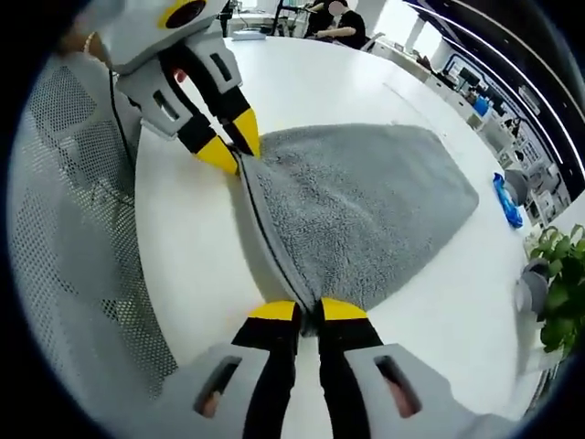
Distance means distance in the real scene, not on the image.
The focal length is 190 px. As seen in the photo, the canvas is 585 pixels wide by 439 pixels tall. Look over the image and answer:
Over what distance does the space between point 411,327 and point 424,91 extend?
927 mm

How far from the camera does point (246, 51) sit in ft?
1.158

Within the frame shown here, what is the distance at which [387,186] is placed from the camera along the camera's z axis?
0.582 ft

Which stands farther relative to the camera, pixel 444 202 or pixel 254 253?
pixel 444 202

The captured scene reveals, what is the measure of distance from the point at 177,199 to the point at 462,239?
0.328m

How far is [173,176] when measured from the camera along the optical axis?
145 mm

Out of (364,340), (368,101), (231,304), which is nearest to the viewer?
(364,340)

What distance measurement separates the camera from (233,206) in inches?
5.72

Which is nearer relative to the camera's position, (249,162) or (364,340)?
(364,340)

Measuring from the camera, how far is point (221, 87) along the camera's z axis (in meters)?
0.113

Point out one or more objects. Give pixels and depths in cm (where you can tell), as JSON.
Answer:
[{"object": "mesh chair", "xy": [74, 247]}, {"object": "towel", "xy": [356, 210], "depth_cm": 15.1}]

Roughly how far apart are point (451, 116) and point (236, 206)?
2.761ft

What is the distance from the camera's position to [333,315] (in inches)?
3.30

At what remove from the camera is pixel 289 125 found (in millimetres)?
209

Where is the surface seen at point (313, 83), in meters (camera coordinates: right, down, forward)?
(0.018, -0.234, 0.291)

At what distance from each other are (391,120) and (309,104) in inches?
6.21

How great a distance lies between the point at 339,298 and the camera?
0.116 metres

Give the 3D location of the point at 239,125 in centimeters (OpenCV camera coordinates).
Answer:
(-5.0, -6.9, 13.5)
